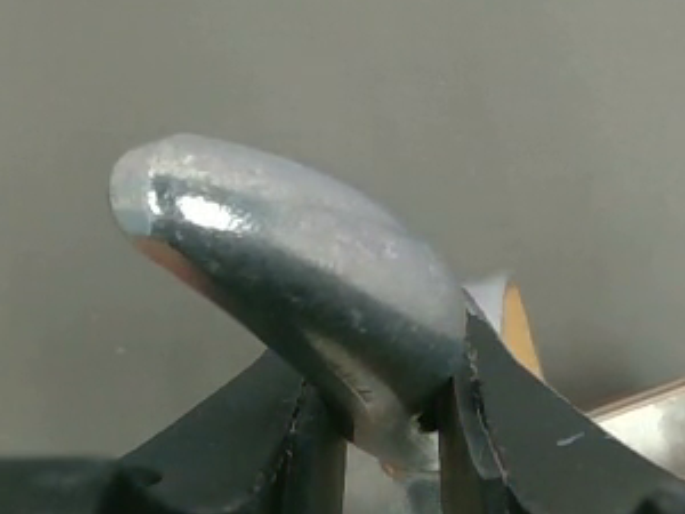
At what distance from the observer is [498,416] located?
9.3 centimetres

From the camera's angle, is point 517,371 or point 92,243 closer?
point 517,371

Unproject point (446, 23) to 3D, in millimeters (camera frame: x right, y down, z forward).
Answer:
(45, -102, 382)

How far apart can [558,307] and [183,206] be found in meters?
0.296

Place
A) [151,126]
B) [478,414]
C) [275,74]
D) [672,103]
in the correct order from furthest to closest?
[672,103]
[275,74]
[151,126]
[478,414]

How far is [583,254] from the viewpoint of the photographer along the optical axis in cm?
37.0

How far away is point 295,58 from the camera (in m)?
0.356

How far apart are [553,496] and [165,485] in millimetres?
31

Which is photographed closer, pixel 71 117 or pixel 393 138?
pixel 71 117

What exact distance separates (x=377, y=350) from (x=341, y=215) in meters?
0.016

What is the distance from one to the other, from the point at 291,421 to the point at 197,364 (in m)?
0.225

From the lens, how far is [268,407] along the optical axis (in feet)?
0.314

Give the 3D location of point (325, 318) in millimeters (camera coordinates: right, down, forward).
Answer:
(-2, 6, 92)

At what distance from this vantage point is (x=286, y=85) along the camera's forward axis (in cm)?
35.1

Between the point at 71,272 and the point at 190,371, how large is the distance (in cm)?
5.2

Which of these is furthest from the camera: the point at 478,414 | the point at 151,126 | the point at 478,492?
the point at 151,126

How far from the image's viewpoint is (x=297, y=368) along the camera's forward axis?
9.9 centimetres

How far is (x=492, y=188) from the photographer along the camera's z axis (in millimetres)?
366

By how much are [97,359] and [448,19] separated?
0.205 meters

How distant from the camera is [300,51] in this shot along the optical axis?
1.171 ft

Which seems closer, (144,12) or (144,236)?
(144,236)

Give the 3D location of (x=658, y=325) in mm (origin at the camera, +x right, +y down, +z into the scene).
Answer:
(133, 29, 371)

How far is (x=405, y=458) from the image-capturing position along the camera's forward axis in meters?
0.122
